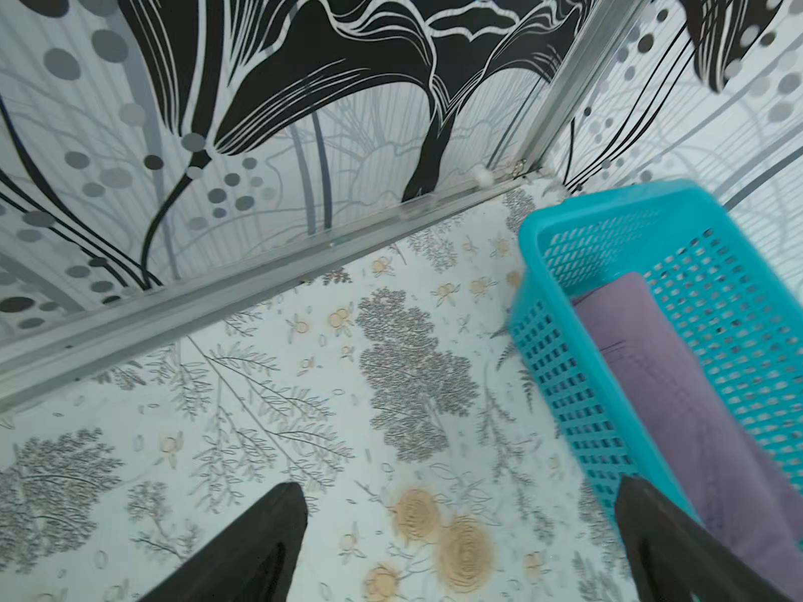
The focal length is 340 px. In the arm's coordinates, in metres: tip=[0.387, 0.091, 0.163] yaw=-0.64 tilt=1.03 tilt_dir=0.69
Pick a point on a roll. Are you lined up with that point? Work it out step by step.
Roll: pixel (698, 417)
Spot straight below the gripper: (360, 499)
Offset right in the picture ≈ 0.198 m
Offset up in the picture ≈ 0.044 m
Picture right, in the arm's axes = (cos(yaw), sin(yaw)) = (cos(-0.64), sin(-0.64)) = (0.802, -0.597)
Picture up, in the arm's axes = (-sin(yaw), cos(yaw)) = (0.597, 0.802)
Move = offset right · picture right + offset up · picture up = 0.198 · (0.802, -0.597) + 0.044 · (0.597, 0.802) = (0.185, -0.083) m
Target = tip + move = (0.387, 0.091) + (0.185, -0.083) = (0.572, 0.008) m
Length of the move = √(0.185² + (-0.083)²) = 0.203 m
Lined up (within 0.02 m)? 0.203 ≥ 0.02, so no
